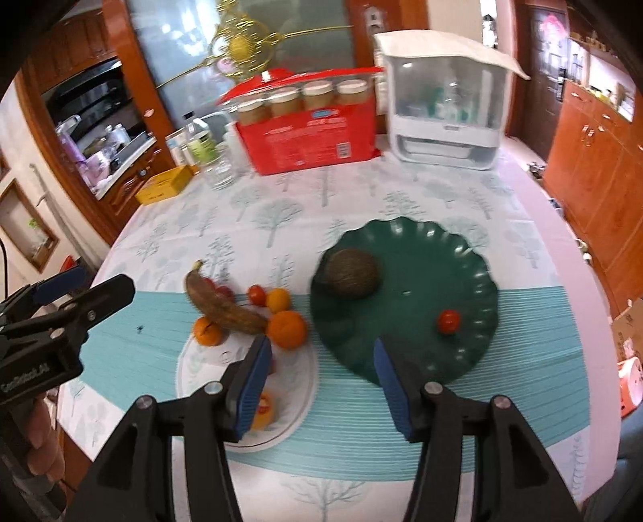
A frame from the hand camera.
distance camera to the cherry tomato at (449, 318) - 246 millimetres.
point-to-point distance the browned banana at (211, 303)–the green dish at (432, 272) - 288 millimetres.
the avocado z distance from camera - 266 millimetres.
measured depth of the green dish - 305 millimetres.
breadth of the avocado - 62 millimetres.
